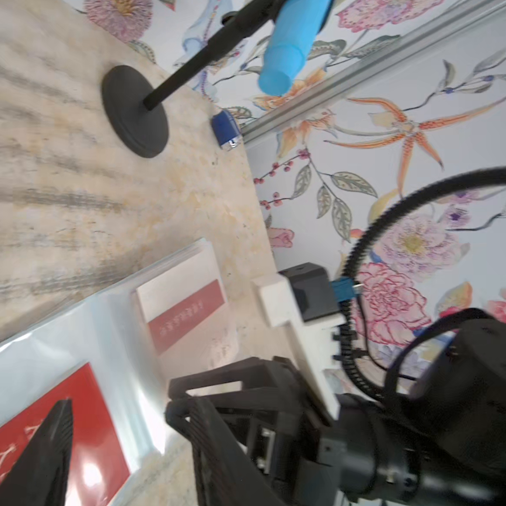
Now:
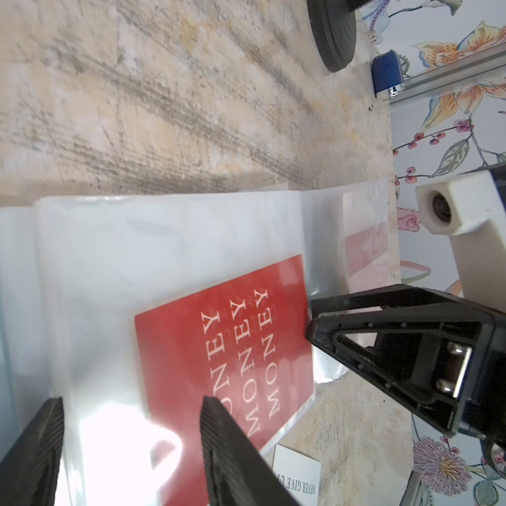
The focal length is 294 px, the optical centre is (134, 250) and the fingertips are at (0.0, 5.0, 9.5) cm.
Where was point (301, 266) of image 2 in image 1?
[91, 370]
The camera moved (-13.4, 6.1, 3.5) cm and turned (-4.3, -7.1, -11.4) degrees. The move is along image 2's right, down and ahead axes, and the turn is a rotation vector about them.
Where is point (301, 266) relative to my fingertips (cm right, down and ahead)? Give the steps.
Match in image 1: (91, 370)
Lens distortion: small
Without the rotation = (91, 370) rotated by (4.3, 7.1, 11.4) degrees = (108, 337)
Disparity in x = 108 − 301 = -193 px
Pixels from centre = 108 − 134 = -26 px
Depth = (focal length × move right − pixels from centre × move ahead) / disparity = (294 × (-13.4) − (-26) × 3.5) / (-193) = (-3939.6 − (-91)) / (-193) = -3848.6 / (-193) = 19.9 cm
Right of the camera = (x − centre x) × depth / focal length = (301 − 134) × 19.9 / 294 = 11.3 cm
Down from the camera = (y − centre y) × depth / focal length = (266 − 250) × 19.9 / 294 = 1.1 cm
From the fingertips = (right, down, depth) − fingertips = (11.3, 1.1, 19.9) − (0.0, 5.0, 9.5) = (11.3, -3.9, 10.4) cm
Between the fingers? no
